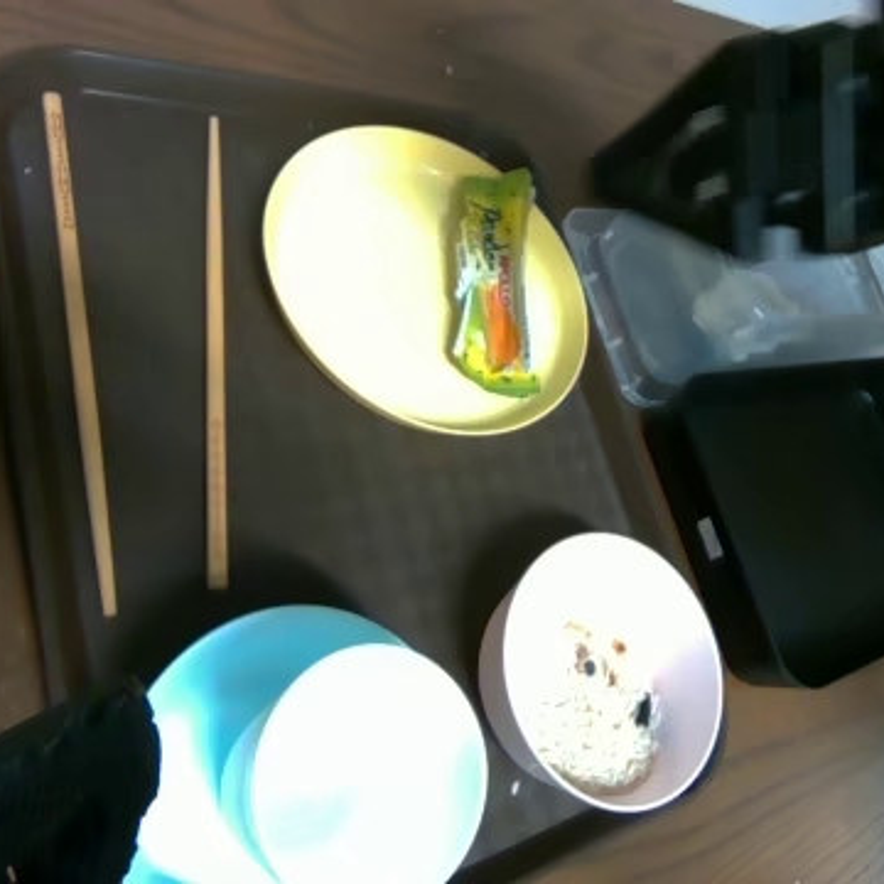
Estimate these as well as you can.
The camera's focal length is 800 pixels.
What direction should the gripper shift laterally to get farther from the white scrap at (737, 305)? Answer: Left.
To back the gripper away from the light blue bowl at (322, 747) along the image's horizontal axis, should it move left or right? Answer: Right.
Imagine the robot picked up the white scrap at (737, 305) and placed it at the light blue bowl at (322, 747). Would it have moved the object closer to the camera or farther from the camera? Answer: Closer.
